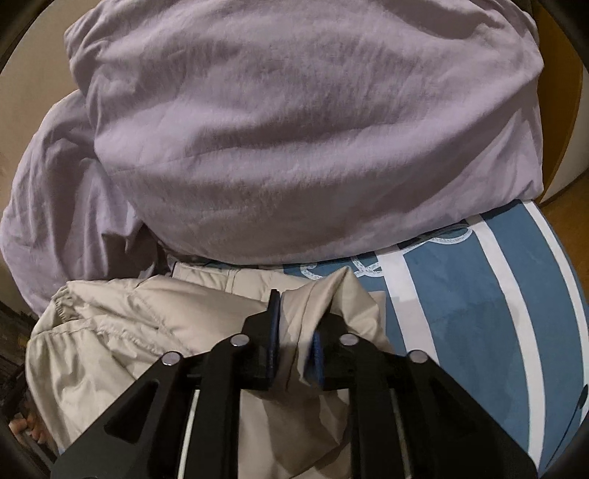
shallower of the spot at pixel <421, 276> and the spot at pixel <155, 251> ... The spot at pixel <421, 276>
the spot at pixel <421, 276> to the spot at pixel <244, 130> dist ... 21 cm
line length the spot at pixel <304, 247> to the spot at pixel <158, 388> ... 18 cm
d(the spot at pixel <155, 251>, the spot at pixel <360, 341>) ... 28 cm
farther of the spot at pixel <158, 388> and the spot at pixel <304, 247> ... The spot at pixel <304, 247>
